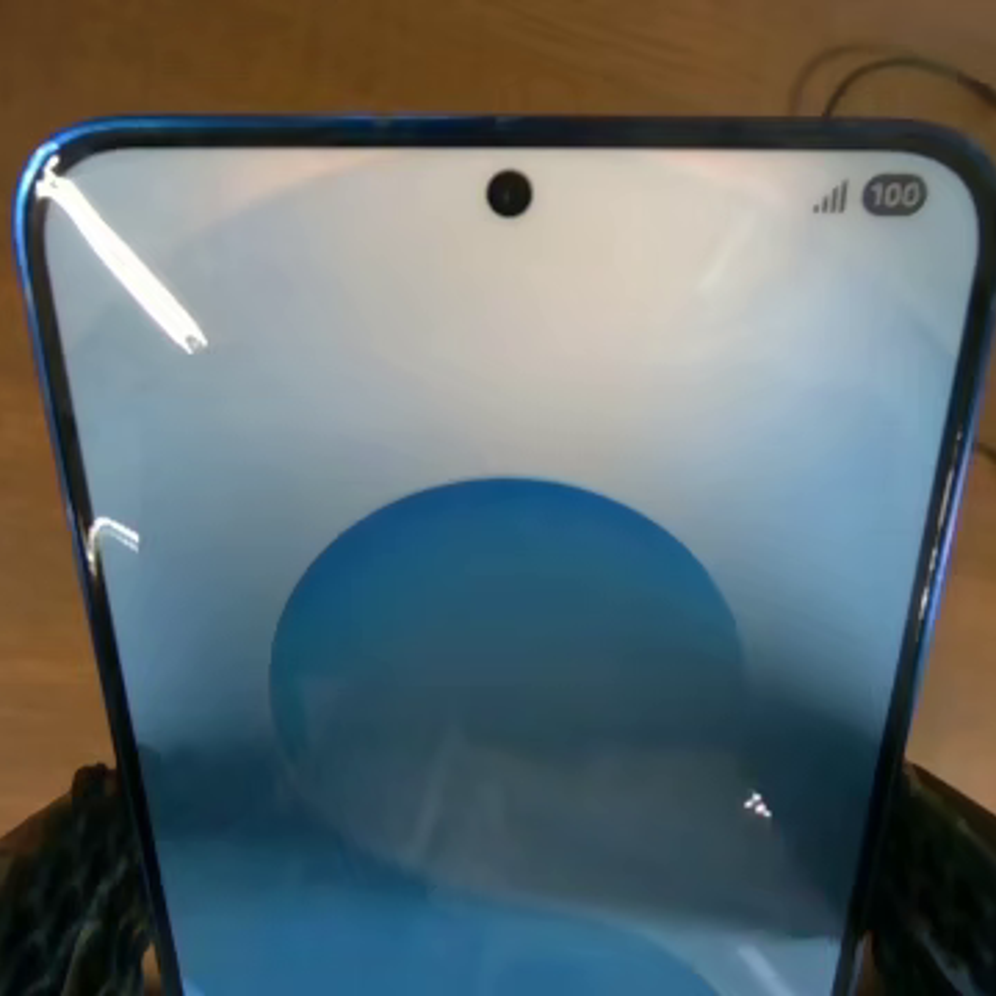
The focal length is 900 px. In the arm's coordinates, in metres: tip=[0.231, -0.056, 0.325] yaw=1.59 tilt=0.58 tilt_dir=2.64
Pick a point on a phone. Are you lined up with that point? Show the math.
Phone: at (510, 383)
Going straight down, the gripper lands at: (507, 817)
Error right in the picture ~ -0.007 m
Error up in the picture ~ 0.042 m
Picture right, in the arm's axes = (cos(yaw), sin(yaw)) = (cos(1.59), sin(1.59)) = (-0.019, 1.000)
Picture up, in the arm's axes = (-sin(yaw), cos(yaw)) = (-1.000, -0.019)
Move = error right * picture right + error up * picture up = -0.007 * (-0.019, 1.000) + 0.042 * (-1.000, -0.019) = (-0.042, -0.008) m
Target = tip + move = (0.231, -0.056) + (-0.042, -0.008) = (0.189, -0.064) m
Distance to move = sqrt((-0.042)**2 + (-0.008)**2) = 0.043 m
Lined up (within 0.02 m)? 0.043 >= 0.02, so no
